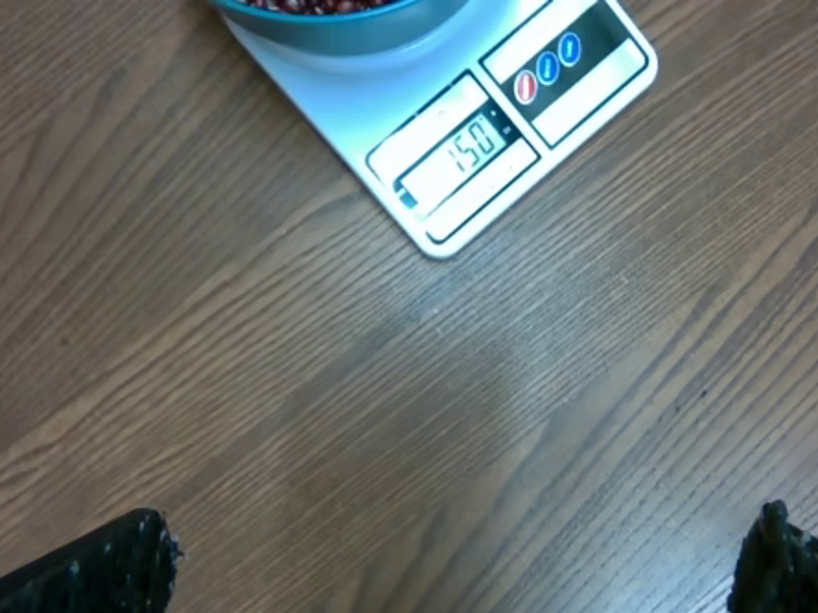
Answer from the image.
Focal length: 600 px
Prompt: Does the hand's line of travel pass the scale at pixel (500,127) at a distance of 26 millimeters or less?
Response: No.

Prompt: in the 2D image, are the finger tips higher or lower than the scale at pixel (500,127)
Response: Lower.

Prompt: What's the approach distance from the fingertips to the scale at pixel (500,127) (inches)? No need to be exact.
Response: 9

